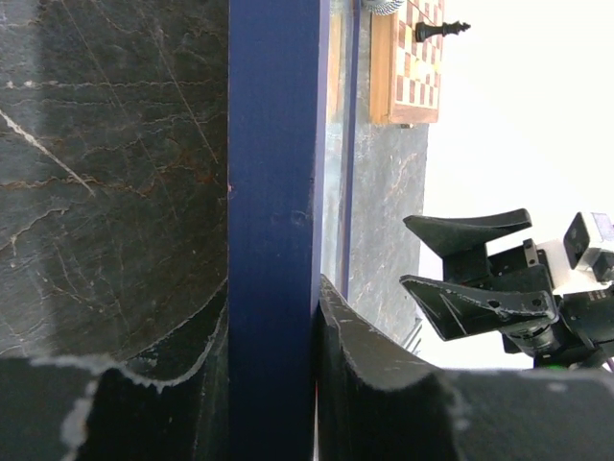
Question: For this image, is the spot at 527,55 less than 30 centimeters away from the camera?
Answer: no

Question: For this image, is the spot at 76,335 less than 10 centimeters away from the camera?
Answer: no

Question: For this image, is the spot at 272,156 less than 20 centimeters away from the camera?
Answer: yes

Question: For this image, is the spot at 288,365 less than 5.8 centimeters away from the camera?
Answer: no

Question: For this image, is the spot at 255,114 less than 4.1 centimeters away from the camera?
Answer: no

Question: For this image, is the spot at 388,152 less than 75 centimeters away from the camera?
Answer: yes

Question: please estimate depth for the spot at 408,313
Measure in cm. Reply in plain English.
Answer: The spot at 408,313 appears at a camera distance of 78.3 centimeters.

